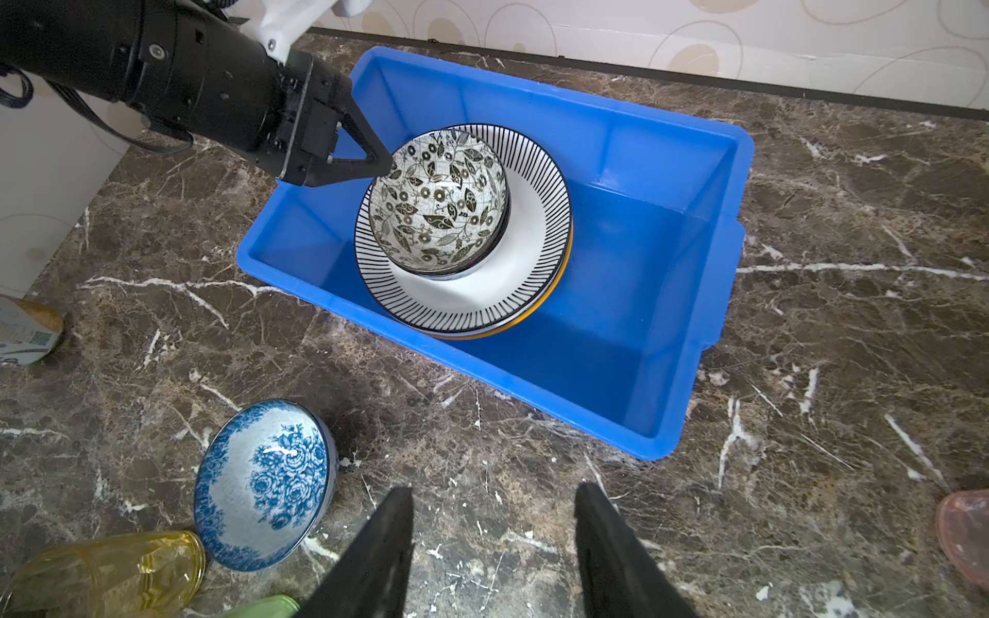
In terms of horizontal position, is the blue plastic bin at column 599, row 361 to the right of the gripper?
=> yes
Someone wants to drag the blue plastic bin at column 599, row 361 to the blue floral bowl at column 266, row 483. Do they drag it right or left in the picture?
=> left
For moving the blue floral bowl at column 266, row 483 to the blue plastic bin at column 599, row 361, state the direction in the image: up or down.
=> up
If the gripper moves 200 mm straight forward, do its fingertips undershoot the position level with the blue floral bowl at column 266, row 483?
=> no
